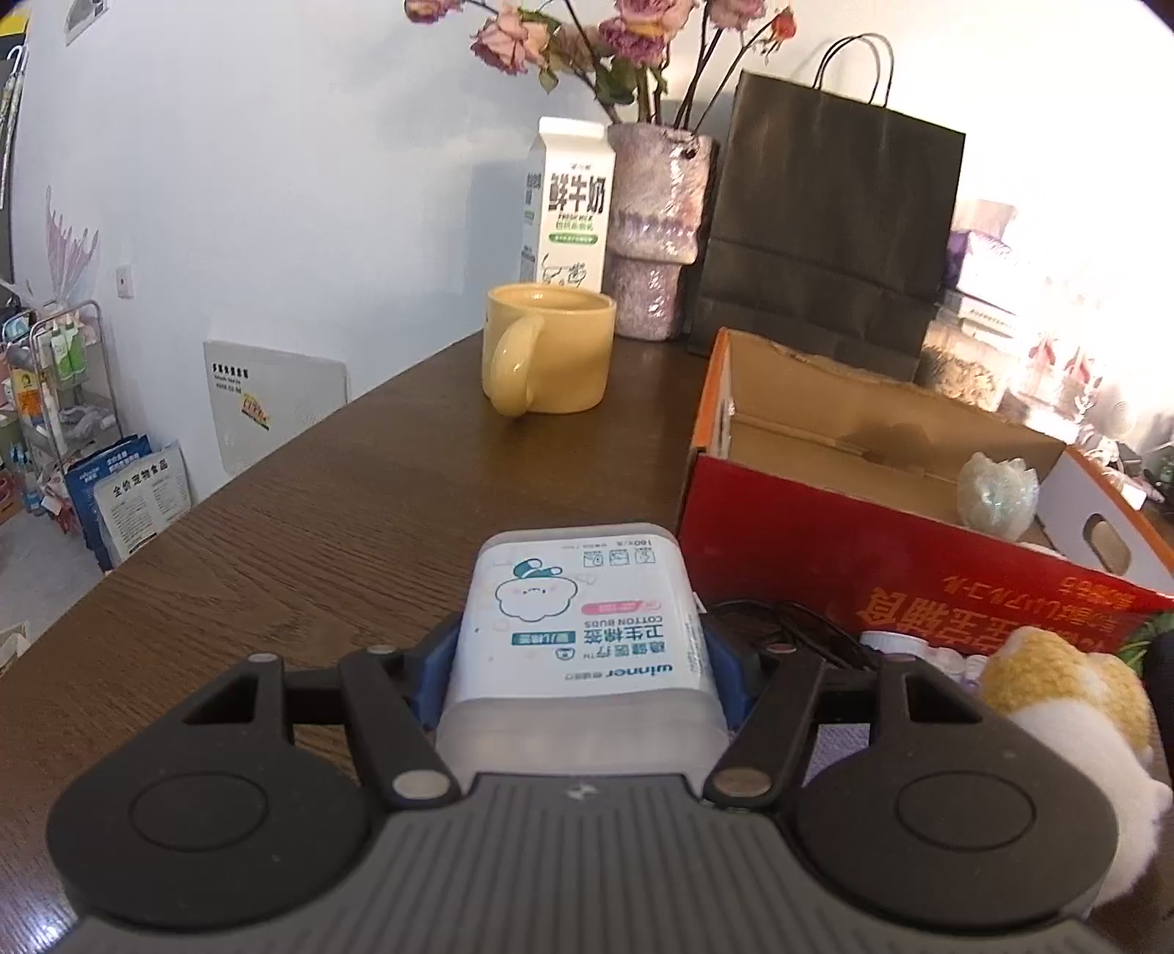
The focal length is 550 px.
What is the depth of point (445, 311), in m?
0.77
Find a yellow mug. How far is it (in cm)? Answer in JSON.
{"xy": [548, 336], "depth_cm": 35.3}
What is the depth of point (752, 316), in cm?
54.3
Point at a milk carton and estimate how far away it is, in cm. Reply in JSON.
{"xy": [572, 160], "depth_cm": 46.4}
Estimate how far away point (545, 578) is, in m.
0.13
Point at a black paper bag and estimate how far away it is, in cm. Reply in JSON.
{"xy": [825, 256], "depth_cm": 49.1}
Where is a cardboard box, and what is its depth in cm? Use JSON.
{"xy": [817, 442], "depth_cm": 40.1}
